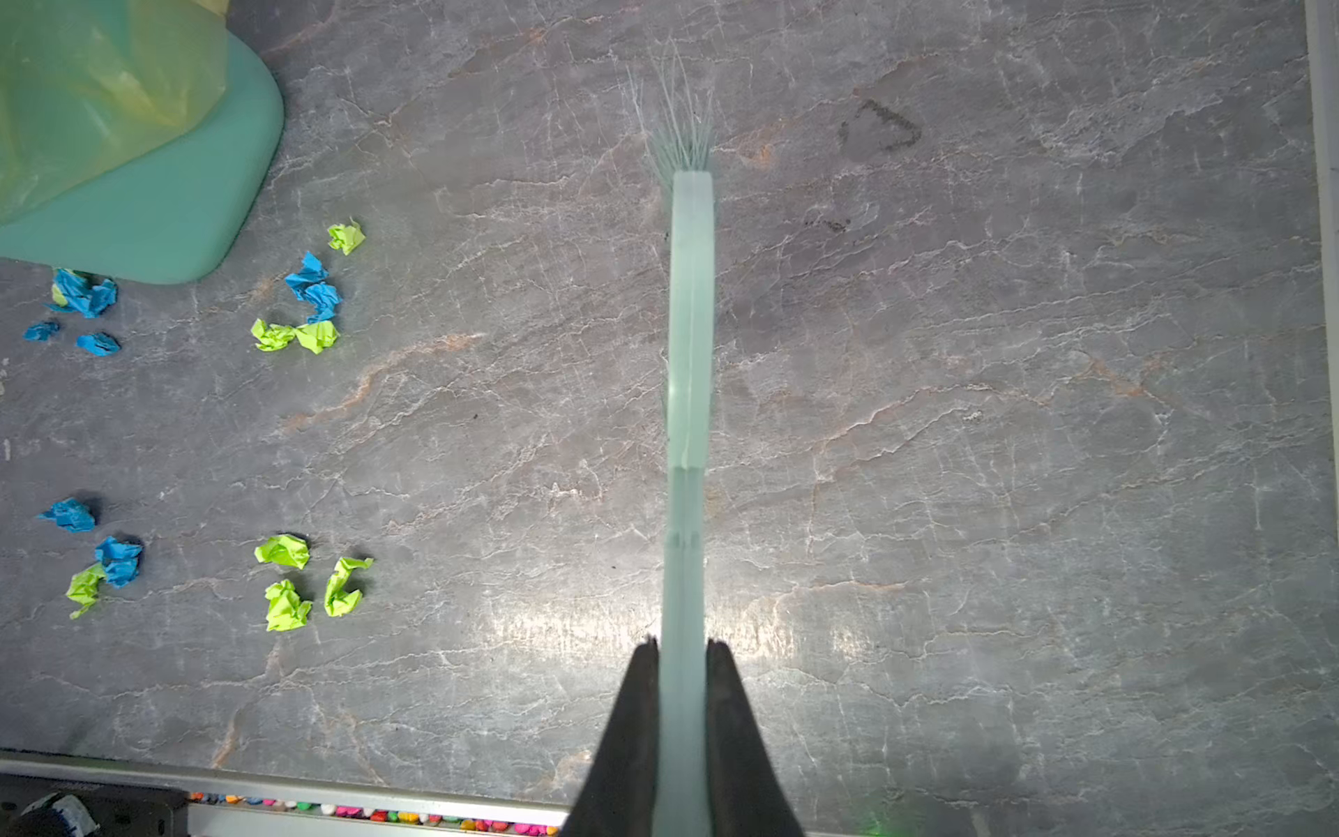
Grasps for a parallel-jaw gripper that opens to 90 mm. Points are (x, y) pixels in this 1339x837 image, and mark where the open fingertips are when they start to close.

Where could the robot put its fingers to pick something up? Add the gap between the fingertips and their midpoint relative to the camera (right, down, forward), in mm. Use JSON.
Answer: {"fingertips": [[273, 571], [313, 637]], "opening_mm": 56, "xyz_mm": [-280, 137, 341]}

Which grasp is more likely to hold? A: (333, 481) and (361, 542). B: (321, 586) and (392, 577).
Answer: B

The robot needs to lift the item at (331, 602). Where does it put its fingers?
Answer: [[314, 572], [397, 600]]

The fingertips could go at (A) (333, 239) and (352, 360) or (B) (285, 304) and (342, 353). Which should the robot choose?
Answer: B

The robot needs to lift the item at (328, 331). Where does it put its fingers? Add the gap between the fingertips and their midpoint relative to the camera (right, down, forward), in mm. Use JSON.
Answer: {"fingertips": [[314, 243], [330, 365]], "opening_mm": 86, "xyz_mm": [-262, -68, 345]}

